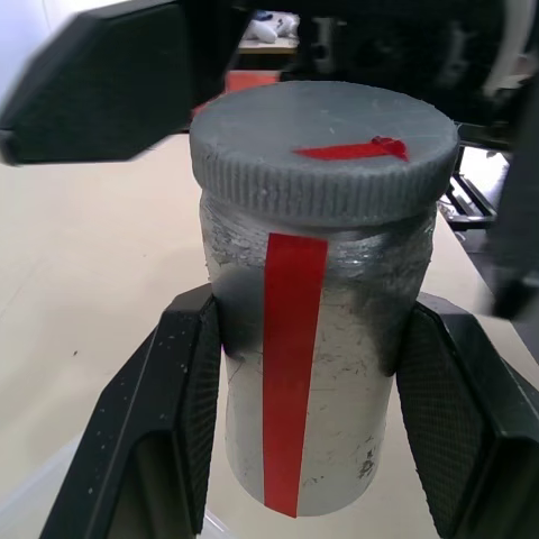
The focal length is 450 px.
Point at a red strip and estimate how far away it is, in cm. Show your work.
Pixel: (381, 146)
Endpoints: (310, 148), (407, 149)
Size in pixels = √((407 − 310)² + (149 − 148)²) = 97 px
Actual size ≈ 1.4 cm
Depth = focal length × actual size / size in pixels = 450 × 1.4 / 97 = 6.5 cm
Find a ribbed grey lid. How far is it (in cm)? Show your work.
Pixel: (246, 137)
Endpoints: (191, 153), (455, 153)
Size in pixels = 455 − 191 = 264 px
Actual size ≈ 4.2 cm
Depth = focal length × actual size / size in pixels = 450 × 4.2 / 264 = 7.2 cm
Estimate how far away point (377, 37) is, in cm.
10.0
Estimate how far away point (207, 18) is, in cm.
9.8
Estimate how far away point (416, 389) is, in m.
0.084
